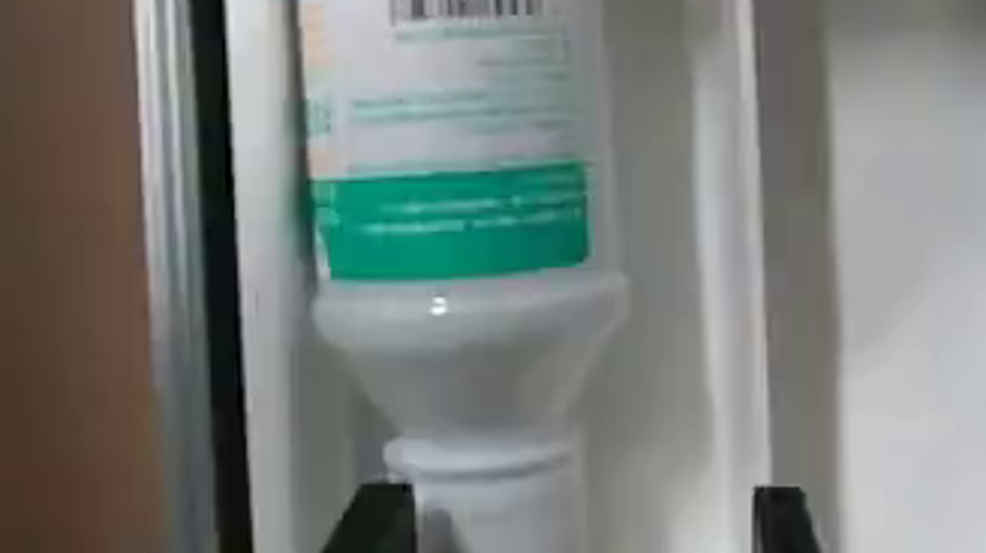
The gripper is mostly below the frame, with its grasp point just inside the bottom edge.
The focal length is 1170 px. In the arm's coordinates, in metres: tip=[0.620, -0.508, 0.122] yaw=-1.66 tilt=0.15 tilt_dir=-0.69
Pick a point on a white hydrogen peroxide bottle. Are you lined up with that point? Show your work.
White hydrogen peroxide bottle: at (452, 160)
Where the gripper would land: (585, 515)
Offset right in the picture ≈ -0.018 m
Offset up in the picture ≈ 0.051 m
Picture right, in the arm's axes = (cos(yaw), sin(yaw)) = (cos(-1.66), sin(-1.66)) = (-0.089, -0.996)
Picture up, in the arm's axes = (-sin(yaw), cos(yaw)) = (0.996, -0.089)
Move = offset right · picture right + offset up · picture up = -0.018 · (-0.089, -0.996) + 0.051 · (0.996, -0.089) = (0.052, 0.013) m
Target = tip + move = (0.620, -0.508) + (0.052, 0.013) = (0.672, -0.495) m
Length of the move = √(0.052² + 0.013²) = 0.054 m
Lined up (within 0.02 m)? 0.054 ≥ 0.02, so no
